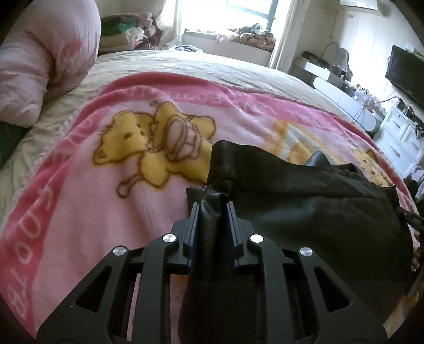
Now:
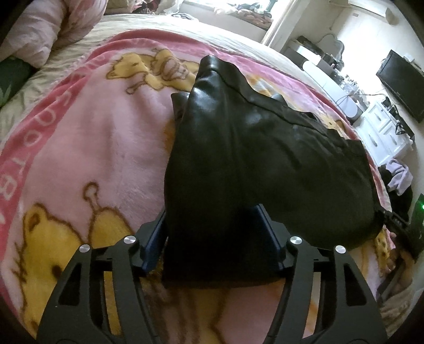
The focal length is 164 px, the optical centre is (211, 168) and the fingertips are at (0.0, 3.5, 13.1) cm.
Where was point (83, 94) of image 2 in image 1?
[65, 192]
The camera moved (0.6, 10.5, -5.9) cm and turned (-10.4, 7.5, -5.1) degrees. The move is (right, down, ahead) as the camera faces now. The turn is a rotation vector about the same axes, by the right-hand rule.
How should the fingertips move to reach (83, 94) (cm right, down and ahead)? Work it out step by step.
In image 1: (65, 192)
Lens distortion: large, but it mostly cancels out here
With the camera's turn undone = (65, 192) rotated by (10.4, -7.5, 5.1) degrees = (21, 147)
Shift in x = 21 - 83 = -62 px
Pixels from centre = 21 - 211 = -190 px
Depth = (focal length * move right - pixels from centre * move ahead) / shift = (164 * 0.6 - (-190) * (-5.9)) / (-62) = (98.4 - 1121) / (-62) = -1022.6 / (-62) = 16.5 cm
Right of the camera ≈ -18.9 cm
Down from the camera ≈ -11.0 cm
From the fingertips = (right, down, depth) - fingertips = (-18.9, -11.0, 16.5) - (0.0, 3.5, 13.1) = (-18.9, -14.5, 3.4) cm
Between the fingers? no
